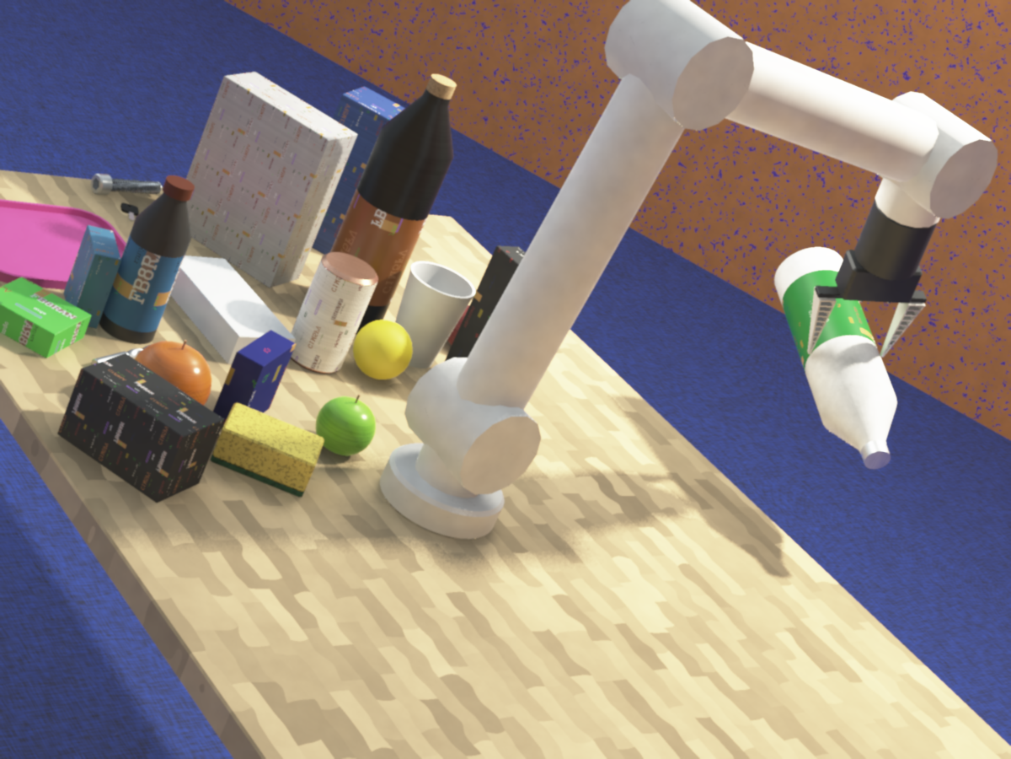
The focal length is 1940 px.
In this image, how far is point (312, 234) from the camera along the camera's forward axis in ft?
7.54

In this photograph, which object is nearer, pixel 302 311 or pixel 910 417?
pixel 302 311

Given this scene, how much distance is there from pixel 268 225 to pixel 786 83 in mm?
684

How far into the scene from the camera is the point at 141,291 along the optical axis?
1995 millimetres

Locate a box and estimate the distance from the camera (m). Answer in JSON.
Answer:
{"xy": [255, 374], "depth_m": 1.920}

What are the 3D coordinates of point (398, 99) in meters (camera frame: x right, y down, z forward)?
(-0.306, -0.799, 5.539)

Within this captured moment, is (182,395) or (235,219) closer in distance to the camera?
(182,395)

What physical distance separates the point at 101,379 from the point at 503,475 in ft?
1.35

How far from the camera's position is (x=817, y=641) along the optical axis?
6.790 feet

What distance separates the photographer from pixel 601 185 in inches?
71.78

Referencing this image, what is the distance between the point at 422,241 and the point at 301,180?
0.40 metres

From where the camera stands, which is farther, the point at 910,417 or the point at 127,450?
the point at 910,417

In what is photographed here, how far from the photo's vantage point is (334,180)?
2.27m

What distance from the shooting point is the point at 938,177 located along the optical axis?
200.9cm

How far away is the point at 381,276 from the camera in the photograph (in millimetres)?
2234

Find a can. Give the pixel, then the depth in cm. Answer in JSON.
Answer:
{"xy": [332, 312], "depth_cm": 210.1}

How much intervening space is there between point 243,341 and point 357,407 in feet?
0.55

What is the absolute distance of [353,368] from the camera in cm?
218.5

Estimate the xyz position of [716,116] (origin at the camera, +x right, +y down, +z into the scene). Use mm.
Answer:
(197, -245, 1811)
